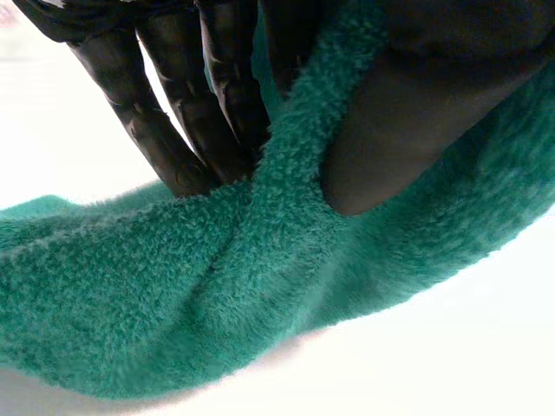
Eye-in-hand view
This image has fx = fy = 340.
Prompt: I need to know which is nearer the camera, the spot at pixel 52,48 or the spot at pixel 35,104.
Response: The nearer one is the spot at pixel 35,104.

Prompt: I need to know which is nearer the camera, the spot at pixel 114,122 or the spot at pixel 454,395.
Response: The nearer one is the spot at pixel 454,395.

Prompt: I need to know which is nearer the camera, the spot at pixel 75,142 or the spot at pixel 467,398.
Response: The nearer one is the spot at pixel 467,398.

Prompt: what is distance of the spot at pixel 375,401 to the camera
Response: Around 0.213 metres.

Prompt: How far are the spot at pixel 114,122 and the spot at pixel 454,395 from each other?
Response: It comes to 0.412 metres.

